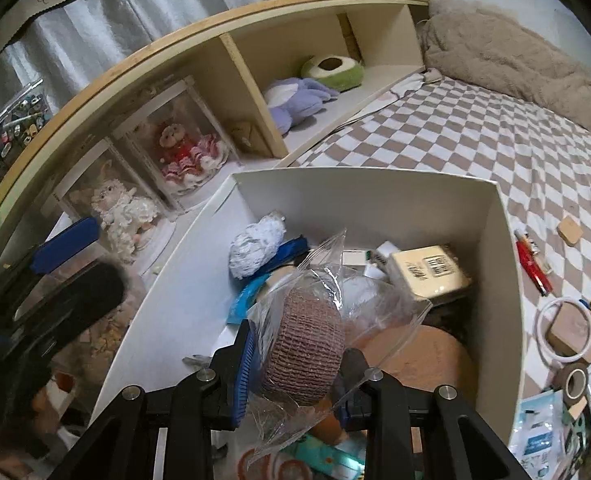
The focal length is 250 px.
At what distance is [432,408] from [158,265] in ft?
1.31

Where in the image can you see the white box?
(509,276)

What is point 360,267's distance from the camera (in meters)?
0.24

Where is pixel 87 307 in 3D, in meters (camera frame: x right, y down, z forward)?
(-0.067, 0.020, 0.059)

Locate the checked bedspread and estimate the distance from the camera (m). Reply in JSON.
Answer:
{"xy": [469, 116], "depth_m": 0.419}

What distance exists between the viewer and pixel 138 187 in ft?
1.22

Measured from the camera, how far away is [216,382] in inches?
2.74

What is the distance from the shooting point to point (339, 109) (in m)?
0.52

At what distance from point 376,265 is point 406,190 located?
3.33 inches

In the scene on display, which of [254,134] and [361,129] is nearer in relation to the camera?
[254,134]

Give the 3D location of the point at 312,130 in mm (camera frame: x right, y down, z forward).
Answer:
(35, -225, 482)

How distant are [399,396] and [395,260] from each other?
0.16 meters

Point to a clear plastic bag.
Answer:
[304,349]

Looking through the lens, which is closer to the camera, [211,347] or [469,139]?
[211,347]

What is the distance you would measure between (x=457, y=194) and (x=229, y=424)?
0.22 metres

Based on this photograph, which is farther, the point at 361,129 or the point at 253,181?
the point at 361,129

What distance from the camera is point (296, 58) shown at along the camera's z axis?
0.62 m

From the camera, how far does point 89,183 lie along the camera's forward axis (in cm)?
29.9

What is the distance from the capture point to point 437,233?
0.714ft

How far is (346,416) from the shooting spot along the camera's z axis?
6.2 centimetres
